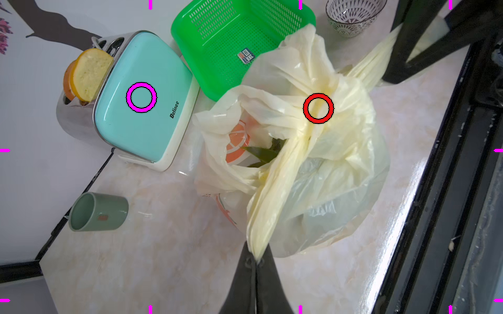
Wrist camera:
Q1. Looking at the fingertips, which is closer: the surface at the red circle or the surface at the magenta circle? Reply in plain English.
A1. Closer one's the surface at the red circle.

